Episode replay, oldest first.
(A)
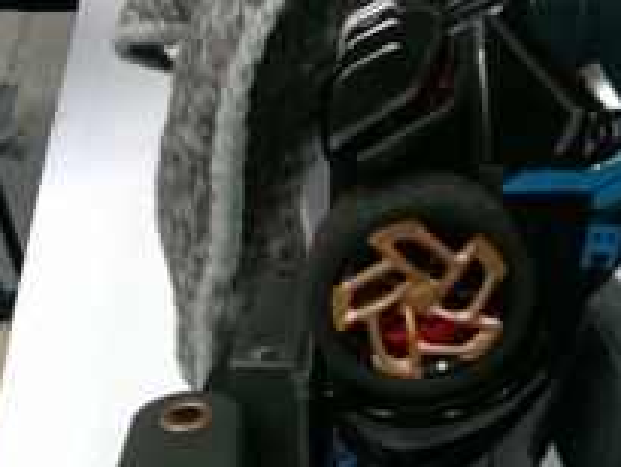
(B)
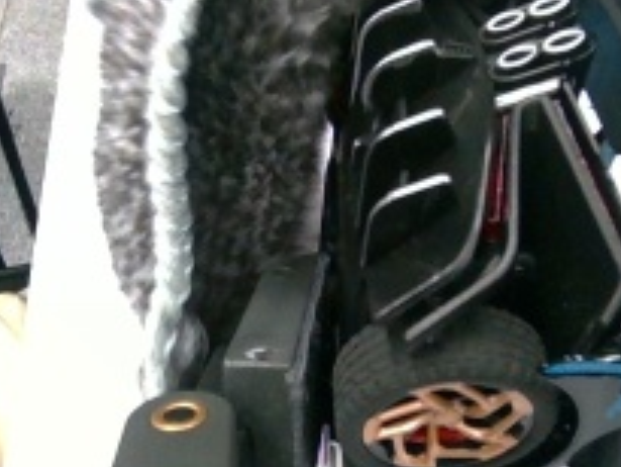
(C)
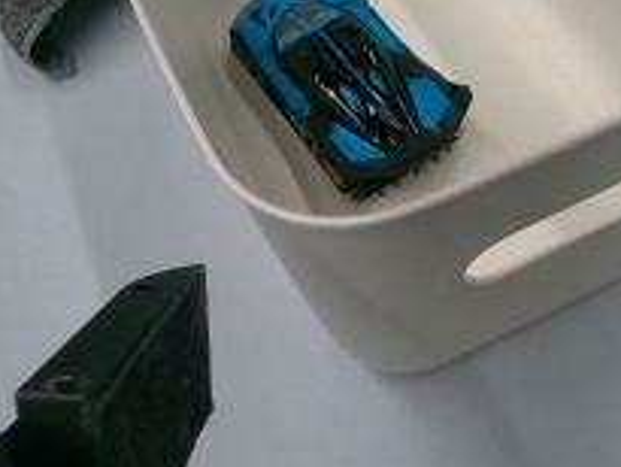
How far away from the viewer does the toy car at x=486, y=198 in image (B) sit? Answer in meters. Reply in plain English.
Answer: Relative to the camera, the toy car at x=486, y=198 in image (B) sits at a depth of 0.072m.
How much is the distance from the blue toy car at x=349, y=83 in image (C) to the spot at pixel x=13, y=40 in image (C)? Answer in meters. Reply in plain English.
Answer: The segment joining the blue toy car at x=349, y=83 in image (C) and the spot at pixel x=13, y=40 in image (C) has a length of 0.188m.
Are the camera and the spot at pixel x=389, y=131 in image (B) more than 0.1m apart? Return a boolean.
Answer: false
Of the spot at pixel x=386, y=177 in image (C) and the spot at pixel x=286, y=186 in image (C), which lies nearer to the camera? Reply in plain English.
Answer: Checking the spot at pixel x=386, y=177 in image (C) against the spot at pixel x=286, y=186 in image (C), the one with less depth is the spot at pixel x=386, y=177 in image (C).
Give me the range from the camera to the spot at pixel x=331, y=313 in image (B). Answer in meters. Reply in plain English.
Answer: The camera's distance to the spot at pixel x=331, y=313 in image (B) comes out to 0.091m.
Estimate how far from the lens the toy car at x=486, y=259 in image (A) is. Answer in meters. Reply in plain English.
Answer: The scene depth at the toy car at x=486, y=259 in image (A) is 0.071m.
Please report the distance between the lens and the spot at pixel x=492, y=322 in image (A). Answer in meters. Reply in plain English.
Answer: From the lens, the spot at pixel x=492, y=322 in image (A) is about 0.073m away.
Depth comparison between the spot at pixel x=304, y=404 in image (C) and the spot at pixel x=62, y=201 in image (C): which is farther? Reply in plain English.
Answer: Comparing how far the spot at pixel x=304, y=404 in image (C) and the spot at pixel x=62, y=201 in image (C) are from the camera, the farther is the spot at pixel x=62, y=201 in image (C).
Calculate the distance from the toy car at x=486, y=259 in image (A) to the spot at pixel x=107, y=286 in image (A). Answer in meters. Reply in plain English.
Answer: The real-world distance between the toy car at x=486, y=259 in image (A) and the spot at pixel x=107, y=286 in image (A) is approximately 0.179m.
